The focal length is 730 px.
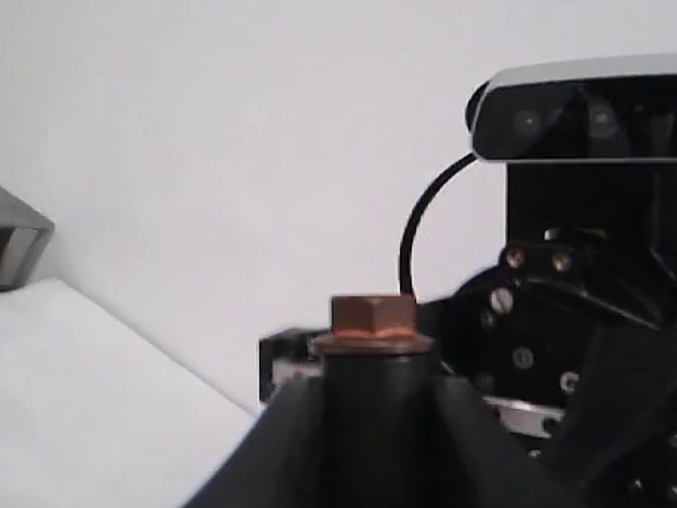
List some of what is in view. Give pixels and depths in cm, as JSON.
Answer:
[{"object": "sleeve", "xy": [372, 430], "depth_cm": 10.4}, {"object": "bolt", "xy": [372, 320], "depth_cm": 11.2}]

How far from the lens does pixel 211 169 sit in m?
0.81

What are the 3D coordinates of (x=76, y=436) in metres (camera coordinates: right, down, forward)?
(-0.213, 0.148, 0.613)

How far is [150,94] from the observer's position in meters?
0.82

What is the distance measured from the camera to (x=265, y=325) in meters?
0.80

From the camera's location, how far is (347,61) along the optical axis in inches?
29.74

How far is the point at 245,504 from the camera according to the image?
0.08 metres

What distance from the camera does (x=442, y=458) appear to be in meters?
0.10

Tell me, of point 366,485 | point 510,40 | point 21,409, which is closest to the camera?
point 366,485

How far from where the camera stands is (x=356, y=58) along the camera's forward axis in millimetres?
753

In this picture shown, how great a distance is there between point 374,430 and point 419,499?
0.041ft

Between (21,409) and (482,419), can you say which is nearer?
(482,419)

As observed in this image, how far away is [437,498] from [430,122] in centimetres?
65.9

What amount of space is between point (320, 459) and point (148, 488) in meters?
0.54

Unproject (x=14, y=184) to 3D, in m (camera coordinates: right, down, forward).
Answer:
(-0.379, -0.082, 0.876)

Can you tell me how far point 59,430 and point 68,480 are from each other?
0.211ft

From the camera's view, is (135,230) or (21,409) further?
(135,230)

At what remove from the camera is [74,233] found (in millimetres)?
859
